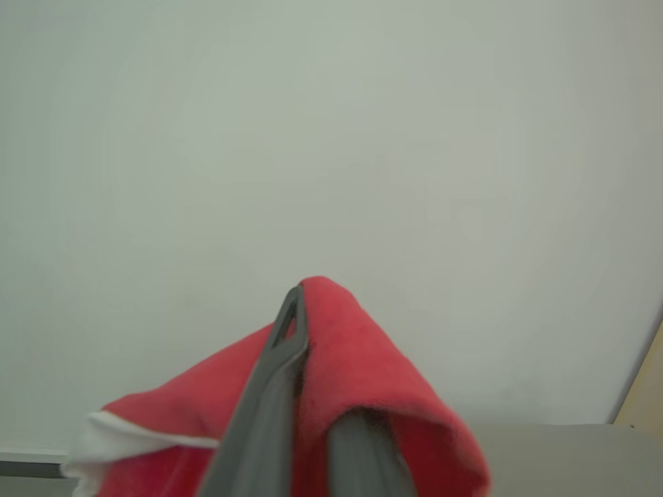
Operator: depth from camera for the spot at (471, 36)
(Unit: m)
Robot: 0.690 m
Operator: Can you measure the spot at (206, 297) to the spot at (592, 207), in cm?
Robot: 91.9 cm
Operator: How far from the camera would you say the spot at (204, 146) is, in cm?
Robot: 60.2 cm
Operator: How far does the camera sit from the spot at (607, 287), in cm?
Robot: 90.5 cm
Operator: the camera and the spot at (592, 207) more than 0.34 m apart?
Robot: yes
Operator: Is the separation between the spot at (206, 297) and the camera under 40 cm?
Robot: no
